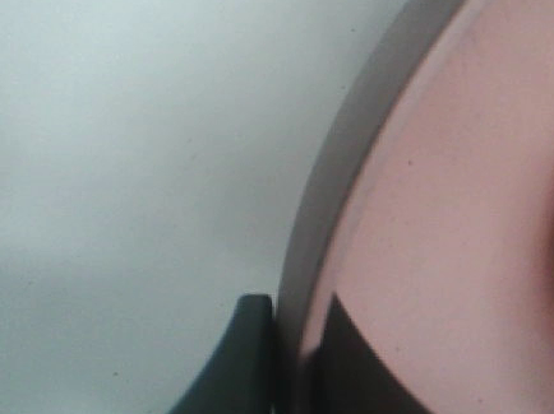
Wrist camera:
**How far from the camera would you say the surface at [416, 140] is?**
Roughly 0.117 m from the viewpoint.

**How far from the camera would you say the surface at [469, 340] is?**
Roughly 0.138 m from the viewpoint.

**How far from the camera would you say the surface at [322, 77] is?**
Roughly 0.228 m from the viewpoint.

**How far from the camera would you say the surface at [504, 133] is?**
Roughly 0.129 m from the viewpoint.

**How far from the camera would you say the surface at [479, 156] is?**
Roughly 0.128 m from the viewpoint.

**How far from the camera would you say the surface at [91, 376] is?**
Roughly 0.219 m from the viewpoint.

